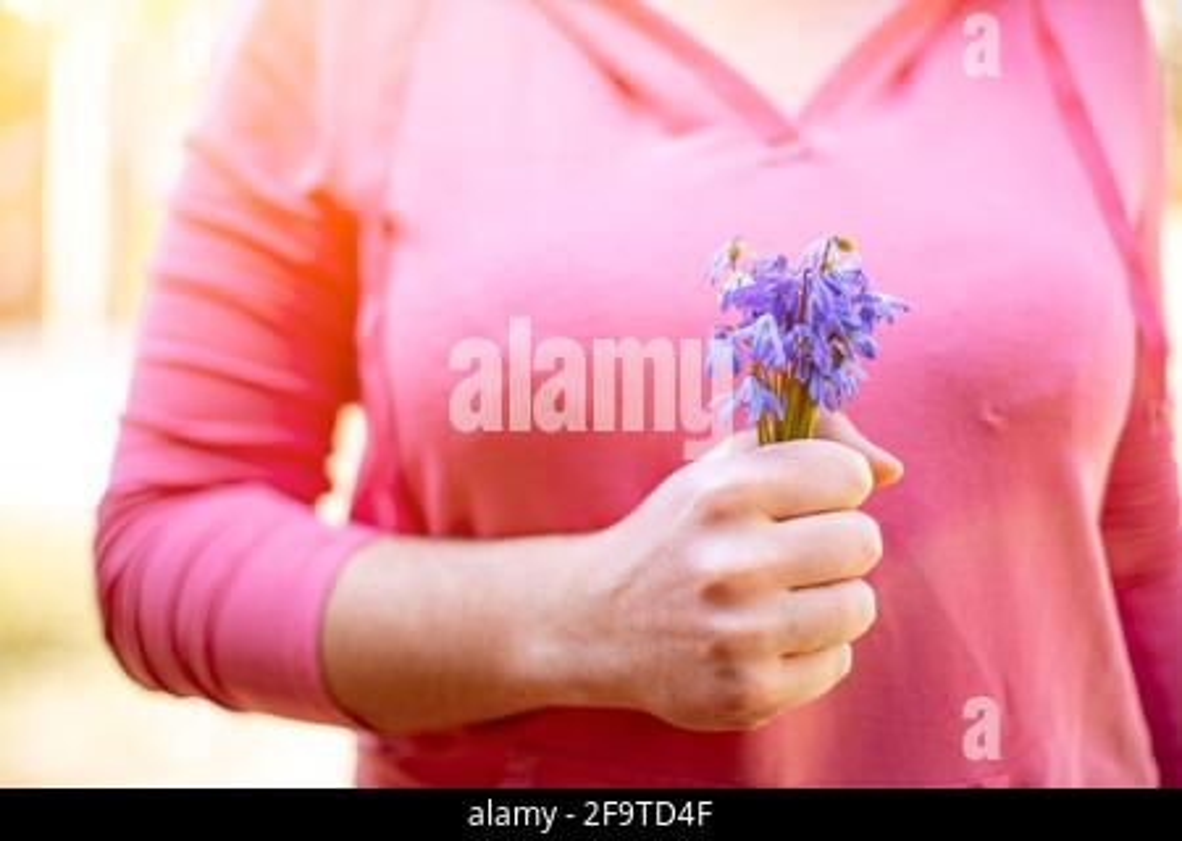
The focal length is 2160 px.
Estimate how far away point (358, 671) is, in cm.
84.4
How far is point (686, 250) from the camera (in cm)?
82.0
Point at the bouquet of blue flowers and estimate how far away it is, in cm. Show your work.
Location: (794, 332)
Edges: (765, 442), (820, 240)
Span in the image = sqrt((820 - 765)^2 + (442 - 240)^2) = 209 px
Physical span: about 7.3 cm
Depth = focal length * physical span / span in the image = 2160 * 7.3 / 209 = 75.4 cm
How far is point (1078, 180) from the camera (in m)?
0.868
